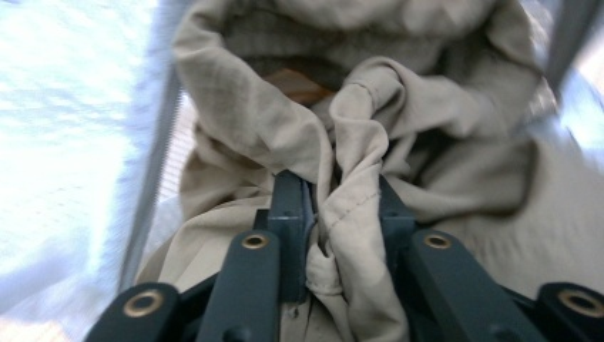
> distance from camera to pixel (274, 127), in millimeters?
92mm
> Tell me the distance from the viewpoint to pixel (264, 118). Use millimeters.
91mm
> Using depth, how far is the beige garment seen at (356, 128) from pixel (254, 134), in millimeters?
32mm
> What's the depth to the beige garment seen at (356, 128), in millimeters?
85mm
> How much farther away does pixel (241, 100) sit than pixel (368, 268), in millimeters?
25mm
> What's the distance to pixel (346, 184) from the camera position, in millimeters?
79mm
> How far is pixel (375, 97) from pixel (346, 184), in millimeters?
30mm
> Check whether the distance from the camera to pixel (375, 97) exceeds 43mm.
yes
